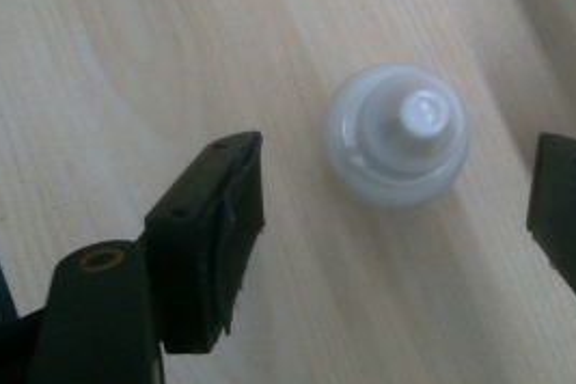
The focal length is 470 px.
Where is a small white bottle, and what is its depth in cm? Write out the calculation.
Location: (395, 124)
Edges: (324, 136), (467, 136)
Size in pixels = 467 − 324 = 143 px
True size ≈ 4.4 cm
Distance = focal length × true size ÷ size in pixels = 470 × 4.4 ÷ 143 = 14.5 cm
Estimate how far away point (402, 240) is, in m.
0.14
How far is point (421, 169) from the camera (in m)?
0.14
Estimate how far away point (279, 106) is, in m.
0.14
